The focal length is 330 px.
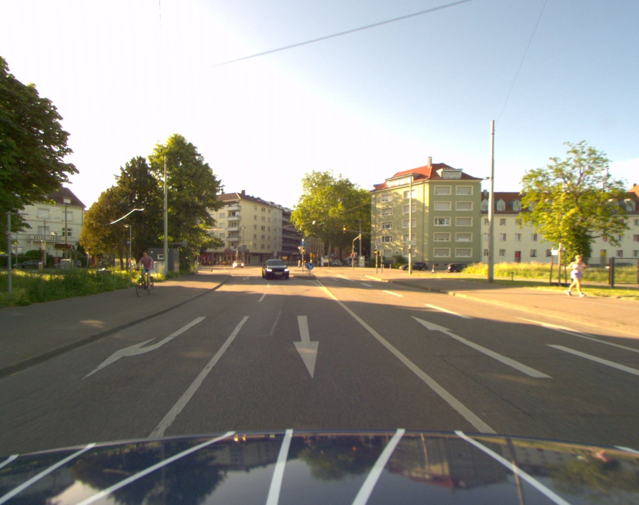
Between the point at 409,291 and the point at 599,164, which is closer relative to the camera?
the point at 409,291

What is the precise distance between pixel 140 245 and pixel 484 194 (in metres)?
64.4

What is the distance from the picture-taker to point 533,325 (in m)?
10.5

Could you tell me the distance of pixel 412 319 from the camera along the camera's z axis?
34.8 ft

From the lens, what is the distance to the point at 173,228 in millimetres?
33929

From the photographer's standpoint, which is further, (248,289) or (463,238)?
(463,238)

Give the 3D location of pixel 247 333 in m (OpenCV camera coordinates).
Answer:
(-1.71, 1.92, 7.58)

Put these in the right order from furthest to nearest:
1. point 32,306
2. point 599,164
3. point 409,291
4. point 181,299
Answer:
1. point 599,164
2. point 409,291
3. point 181,299
4. point 32,306

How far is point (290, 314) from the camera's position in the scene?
1119cm

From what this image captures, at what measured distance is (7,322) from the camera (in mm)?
7673

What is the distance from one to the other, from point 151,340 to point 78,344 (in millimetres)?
1366

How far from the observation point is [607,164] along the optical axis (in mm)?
41133

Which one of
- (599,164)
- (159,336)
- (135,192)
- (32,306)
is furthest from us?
(599,164)

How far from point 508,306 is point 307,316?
835 cm

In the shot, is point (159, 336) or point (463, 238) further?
point (463, 238)

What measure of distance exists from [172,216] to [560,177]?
153 feet

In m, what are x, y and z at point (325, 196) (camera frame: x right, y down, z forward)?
(0.96, -12.02, 72.62)

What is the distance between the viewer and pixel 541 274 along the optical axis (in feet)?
110

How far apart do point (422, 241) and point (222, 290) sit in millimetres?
53236

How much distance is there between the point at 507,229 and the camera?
214 feet

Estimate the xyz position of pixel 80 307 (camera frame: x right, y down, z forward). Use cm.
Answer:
(-799, 184, 1024)

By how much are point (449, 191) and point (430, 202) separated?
4298 mm

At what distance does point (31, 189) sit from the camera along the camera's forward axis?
20.7 m
